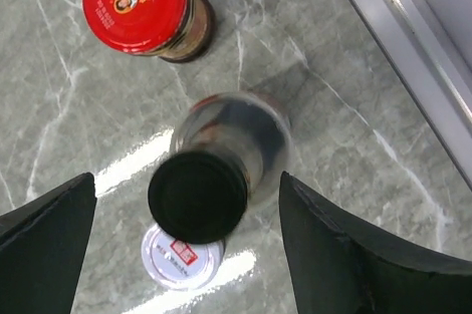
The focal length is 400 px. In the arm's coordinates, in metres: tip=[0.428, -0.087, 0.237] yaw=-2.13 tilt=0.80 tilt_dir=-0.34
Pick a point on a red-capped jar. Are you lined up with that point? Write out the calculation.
Red-capped jar: at (145, 10)
Where the gripper would land, going straight down: (183, 183)
Gap right in the picture: about -0.047 m
Gap up in the picture: about 0.084 m
Picture right, in the arm's axes = (cos(yaw), sin(yaw)) = (cos(-2.13), sin(-2.13)) = (-0.531, -0.848)
Picture up, in the arm's axes = (-sin(yaw), cos(yaw)) = (0.848, -0.531)
Move = gap right * picture right + gap up * picture up = -0.047 * (-0.531, -0.848) + 0.084 * (0.848, -0.531) = (0.096, -0.005) m
New position = tip + move = (0.428, -0.087) + (0.096, -0.005) = (0.524, -0.092) m
Length of the move = sqrt(0.096^2 + (-0.005)^2) = 0.096 m
Lined up (within 0.02 m)? 0.096 >= 0.02, so no
